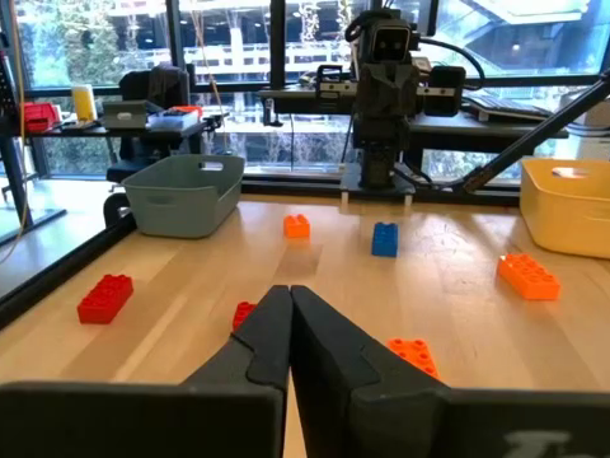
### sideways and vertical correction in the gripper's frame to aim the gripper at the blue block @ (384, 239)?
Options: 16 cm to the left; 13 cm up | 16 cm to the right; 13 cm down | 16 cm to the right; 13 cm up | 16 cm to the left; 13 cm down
16 cm to the right; 13 cm down

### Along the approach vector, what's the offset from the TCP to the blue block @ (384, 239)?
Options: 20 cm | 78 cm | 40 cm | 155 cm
40 cm

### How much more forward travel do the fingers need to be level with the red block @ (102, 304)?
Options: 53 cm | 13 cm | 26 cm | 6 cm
26 cm

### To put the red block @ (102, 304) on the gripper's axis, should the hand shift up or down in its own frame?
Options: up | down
down

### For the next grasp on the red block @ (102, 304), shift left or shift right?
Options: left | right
left

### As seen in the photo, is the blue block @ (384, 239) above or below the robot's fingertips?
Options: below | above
above

